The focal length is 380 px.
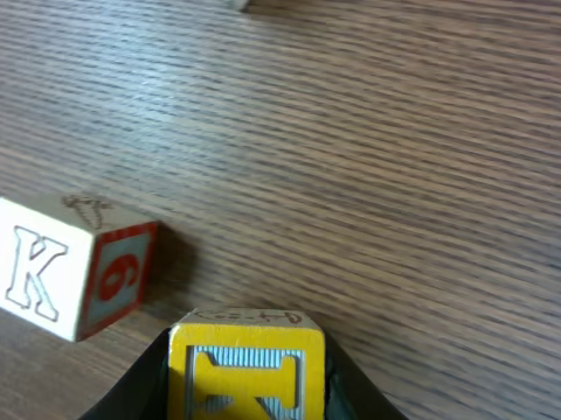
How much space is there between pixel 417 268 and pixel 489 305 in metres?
0.02

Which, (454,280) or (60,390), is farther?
(60,390)

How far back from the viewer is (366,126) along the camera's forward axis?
9.8 centimetres

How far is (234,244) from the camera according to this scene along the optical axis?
10.7cm

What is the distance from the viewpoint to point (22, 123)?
118mm

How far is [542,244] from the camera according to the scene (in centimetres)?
9.3

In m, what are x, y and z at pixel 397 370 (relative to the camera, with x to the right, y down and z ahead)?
(0.030, 0.042, 0.101)

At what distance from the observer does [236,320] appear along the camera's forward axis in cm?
7.9

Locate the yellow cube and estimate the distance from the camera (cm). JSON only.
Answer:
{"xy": [246, 357], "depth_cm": 7.2}

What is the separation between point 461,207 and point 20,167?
134 mm

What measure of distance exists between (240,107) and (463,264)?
70 millimetres

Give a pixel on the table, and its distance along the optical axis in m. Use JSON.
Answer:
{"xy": [404, 175], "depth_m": 0.097}

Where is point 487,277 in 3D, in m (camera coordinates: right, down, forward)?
(0.050, 0.016, 0.095)

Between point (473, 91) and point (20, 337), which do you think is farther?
point (20, 337)

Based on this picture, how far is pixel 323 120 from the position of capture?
0.327 ft

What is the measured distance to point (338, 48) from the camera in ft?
0.32

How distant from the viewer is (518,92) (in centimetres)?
9.1

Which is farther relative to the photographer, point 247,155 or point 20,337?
point 20,337

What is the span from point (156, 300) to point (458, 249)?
3.36 inches
